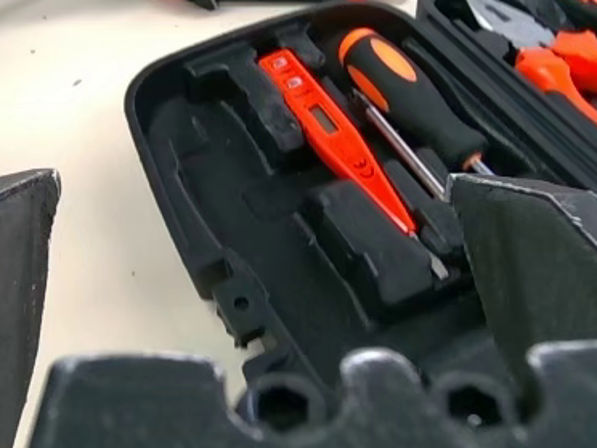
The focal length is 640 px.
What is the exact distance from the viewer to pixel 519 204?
0.283ft

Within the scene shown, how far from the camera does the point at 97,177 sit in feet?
0.88

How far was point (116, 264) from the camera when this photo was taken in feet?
0.79

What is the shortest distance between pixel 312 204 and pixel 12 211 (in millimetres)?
169

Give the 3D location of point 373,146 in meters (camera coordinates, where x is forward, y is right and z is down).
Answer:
(0.266, 0.030, -0.032)

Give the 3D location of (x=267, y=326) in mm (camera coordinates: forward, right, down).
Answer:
(201, -10, 31)

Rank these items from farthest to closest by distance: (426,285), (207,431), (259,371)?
(426,285) → (259,371) → (207,431)

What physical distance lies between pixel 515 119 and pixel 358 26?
88mm

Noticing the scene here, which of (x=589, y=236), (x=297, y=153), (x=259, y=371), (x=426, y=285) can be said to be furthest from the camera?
(x=297, y=153)

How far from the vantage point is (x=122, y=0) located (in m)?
0.34

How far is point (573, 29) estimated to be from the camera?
31.0 cm

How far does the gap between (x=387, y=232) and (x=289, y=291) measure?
40 millimetres

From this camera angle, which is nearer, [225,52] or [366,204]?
[366,204]

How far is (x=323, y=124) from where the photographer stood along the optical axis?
263 mm

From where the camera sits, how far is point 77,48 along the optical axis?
1.037 feet

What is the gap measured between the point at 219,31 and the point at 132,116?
10.6 cm

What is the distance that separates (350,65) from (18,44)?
174 mm

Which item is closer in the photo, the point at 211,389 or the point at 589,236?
the point at 211,389

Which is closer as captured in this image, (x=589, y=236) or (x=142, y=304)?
(x=589, y=236)

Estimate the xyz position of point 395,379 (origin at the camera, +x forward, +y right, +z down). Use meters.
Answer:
(0.053, 0.008, 0.012)

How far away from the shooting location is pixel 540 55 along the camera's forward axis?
0.28 metres

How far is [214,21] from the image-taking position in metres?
0.33
